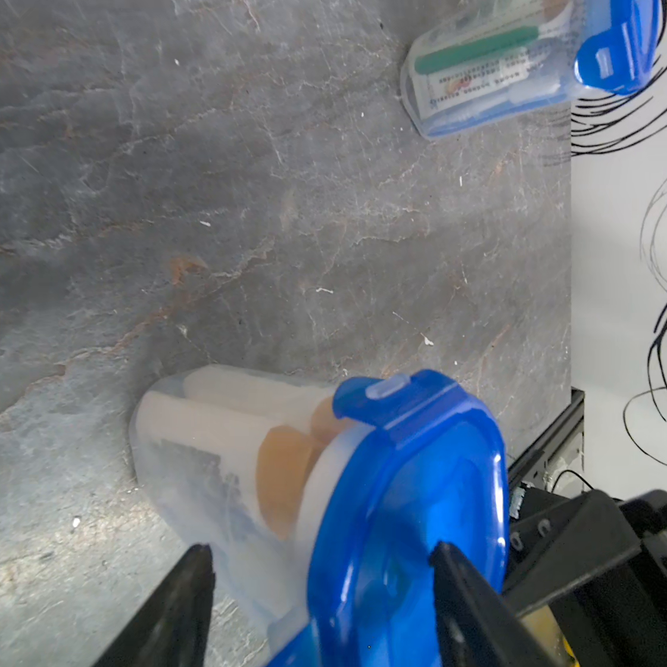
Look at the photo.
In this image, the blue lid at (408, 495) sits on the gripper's right.
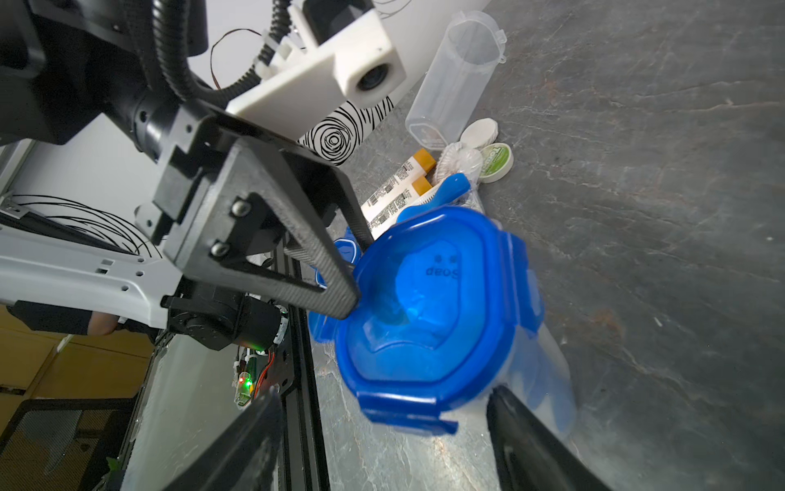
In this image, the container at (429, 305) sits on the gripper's right.
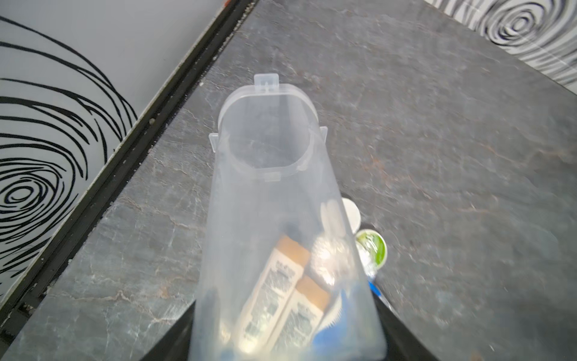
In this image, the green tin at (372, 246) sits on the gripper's right.
